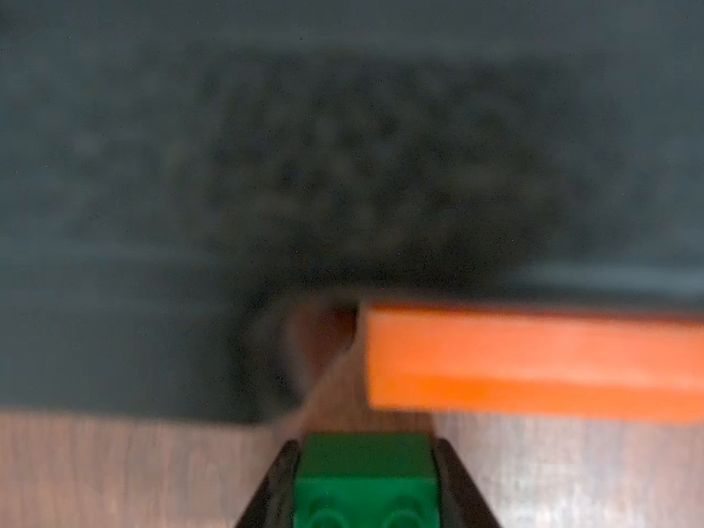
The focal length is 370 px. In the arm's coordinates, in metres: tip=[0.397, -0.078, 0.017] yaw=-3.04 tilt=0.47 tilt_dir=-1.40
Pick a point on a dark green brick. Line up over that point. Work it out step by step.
Dark green brick: at (366, 506)
Spot straight below the gripper: (370, 450)
Gap right in the picture ≈ 0.000 m
Gap up in the picture ≈ -0.004 m
Picture right, in the arm's axes = (cos(yaw), sin(yaw)) = (cos(-3.04), sin(-3.04)) = (-0.995, -0.101)
Picture up, in the arm's axes = (-sin(yaw), cos(yaw)) = (0.101, -0.995)
Move = gap right × picture right + gap up × picture up = 0.000 × (-0.995, -0.101) + (-0.004) × (0.101, -0.995) = (0.000, 0.004) m
Goal = tip + move = (0.397, -0.078) + (0.000, 0.004) = (0.397, -0.074) m
Length of the move = √(0.000² + 0.004²) = 0.004 m
Lined up before the move (within 0.02 m)? 0.004 < 0.02, so yes
